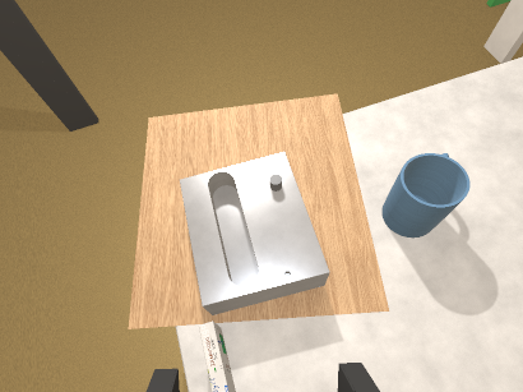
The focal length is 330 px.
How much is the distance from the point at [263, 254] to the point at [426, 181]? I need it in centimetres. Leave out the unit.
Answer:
28.5
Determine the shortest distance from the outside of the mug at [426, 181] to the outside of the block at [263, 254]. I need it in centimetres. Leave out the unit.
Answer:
12.7
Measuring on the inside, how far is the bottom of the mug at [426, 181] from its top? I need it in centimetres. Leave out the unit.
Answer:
10.2
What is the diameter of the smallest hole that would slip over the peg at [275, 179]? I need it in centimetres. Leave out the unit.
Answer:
1.9
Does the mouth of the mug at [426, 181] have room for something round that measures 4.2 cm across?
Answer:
yes
